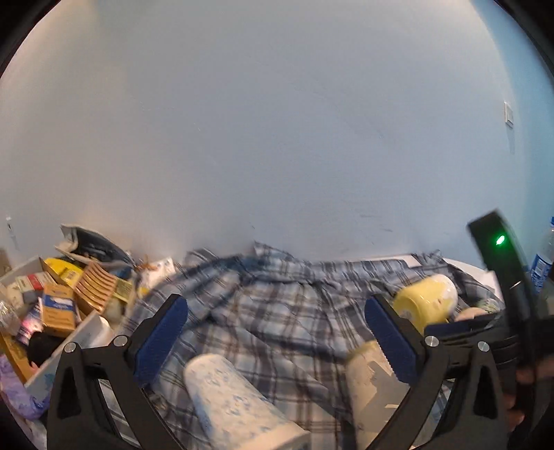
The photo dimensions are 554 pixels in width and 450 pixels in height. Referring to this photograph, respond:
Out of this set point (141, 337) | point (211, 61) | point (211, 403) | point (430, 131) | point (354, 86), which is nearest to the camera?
point (141, 337)

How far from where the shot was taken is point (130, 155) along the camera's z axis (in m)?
0.358

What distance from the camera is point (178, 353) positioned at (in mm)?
232

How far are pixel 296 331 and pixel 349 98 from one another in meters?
0.437

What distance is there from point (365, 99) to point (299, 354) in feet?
1.578

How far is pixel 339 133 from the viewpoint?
381 millimetres

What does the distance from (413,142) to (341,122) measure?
7.57 inches

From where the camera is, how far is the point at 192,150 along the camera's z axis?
37.3 cm

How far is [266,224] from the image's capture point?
0.452 metres

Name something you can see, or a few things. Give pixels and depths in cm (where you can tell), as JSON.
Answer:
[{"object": "pale wall", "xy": [277, 138], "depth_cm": 38.0}, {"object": "blue-capped bottle", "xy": [542, 263]}]

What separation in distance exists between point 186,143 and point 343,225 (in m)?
0.378

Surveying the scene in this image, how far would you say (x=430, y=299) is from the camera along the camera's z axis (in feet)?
0.795

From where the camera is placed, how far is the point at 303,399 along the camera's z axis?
0.200 metres

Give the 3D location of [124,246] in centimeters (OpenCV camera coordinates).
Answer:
(-38.9, 3.5, 44.3)

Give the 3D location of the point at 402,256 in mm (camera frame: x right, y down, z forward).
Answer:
(344, 64, 507)

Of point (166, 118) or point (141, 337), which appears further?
point (166, 118)

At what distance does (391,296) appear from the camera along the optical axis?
361 millimetres

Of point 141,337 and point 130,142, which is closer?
point 141,337
